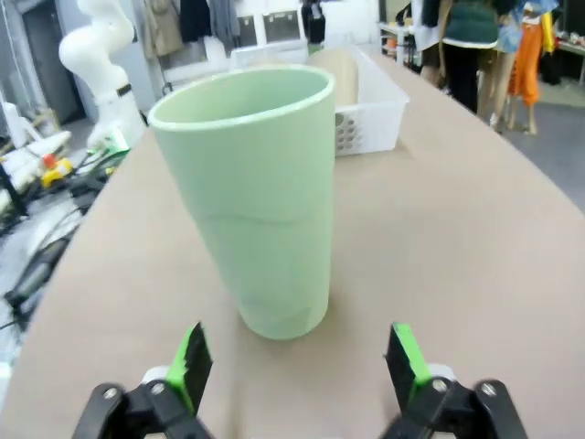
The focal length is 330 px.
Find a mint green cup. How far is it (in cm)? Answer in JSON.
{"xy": [247, 136], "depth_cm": 11.3}
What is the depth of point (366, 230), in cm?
29.8
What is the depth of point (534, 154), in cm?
191.3
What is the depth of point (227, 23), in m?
3.041
